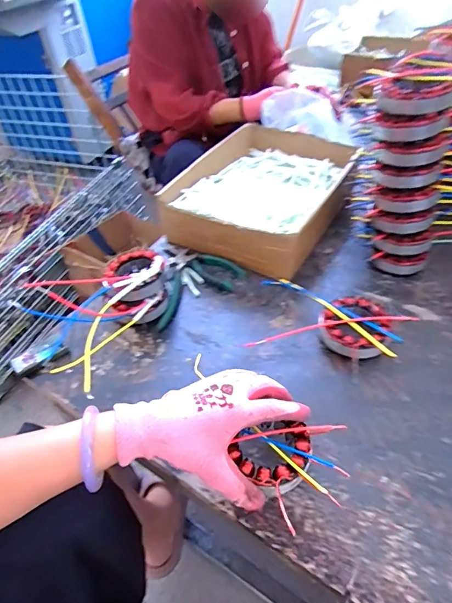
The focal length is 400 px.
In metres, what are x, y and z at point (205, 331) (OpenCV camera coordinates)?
(-0.027, 0.041, 0.538)

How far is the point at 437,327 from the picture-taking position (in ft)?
1.724

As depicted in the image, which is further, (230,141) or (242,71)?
(242,71)

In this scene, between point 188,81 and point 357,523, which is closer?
point 357,523

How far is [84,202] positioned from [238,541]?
1.047 metres

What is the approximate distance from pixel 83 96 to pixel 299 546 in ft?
3.883

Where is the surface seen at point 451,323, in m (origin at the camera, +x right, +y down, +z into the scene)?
(0.301, 0.029, 0.527)

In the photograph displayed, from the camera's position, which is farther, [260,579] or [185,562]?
[185,562]

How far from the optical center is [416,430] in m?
0.427

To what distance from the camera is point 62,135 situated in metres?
1.401

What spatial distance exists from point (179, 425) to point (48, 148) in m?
1.399

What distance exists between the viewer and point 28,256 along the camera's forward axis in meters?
1.106

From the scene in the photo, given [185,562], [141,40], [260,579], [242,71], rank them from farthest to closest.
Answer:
1. [242,71]
2. [141,40]
3. [185,562]
4. [260,579]

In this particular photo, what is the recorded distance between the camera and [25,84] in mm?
1274

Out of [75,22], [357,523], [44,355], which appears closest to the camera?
[357,523]

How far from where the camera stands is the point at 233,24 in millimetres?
1008

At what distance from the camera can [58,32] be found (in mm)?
1606

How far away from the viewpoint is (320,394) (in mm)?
464

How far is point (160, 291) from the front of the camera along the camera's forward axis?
0.544 meters

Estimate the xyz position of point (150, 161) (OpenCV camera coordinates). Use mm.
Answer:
(-221, -407, 1148)

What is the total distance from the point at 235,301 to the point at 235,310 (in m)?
0.018

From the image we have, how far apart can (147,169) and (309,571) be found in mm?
1067

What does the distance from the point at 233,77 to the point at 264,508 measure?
105.6 centimetres
